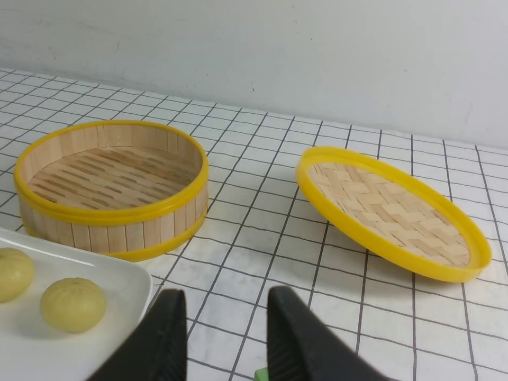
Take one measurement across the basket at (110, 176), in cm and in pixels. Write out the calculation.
Physical size: about 20.4 cm
Opposite edges: (16, 190), (207, 190)
Size in pixels = 207 - 16 = 191 px
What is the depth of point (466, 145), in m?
0.757
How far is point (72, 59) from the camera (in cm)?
94.5
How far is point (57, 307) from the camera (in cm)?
40.3
